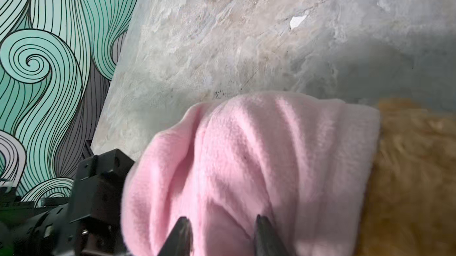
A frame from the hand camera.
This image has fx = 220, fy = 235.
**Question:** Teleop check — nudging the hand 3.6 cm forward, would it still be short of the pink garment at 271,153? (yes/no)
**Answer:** No

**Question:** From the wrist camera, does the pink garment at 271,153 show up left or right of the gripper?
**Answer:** right

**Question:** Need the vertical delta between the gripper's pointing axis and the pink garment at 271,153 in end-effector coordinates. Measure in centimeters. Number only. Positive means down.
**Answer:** -2.6

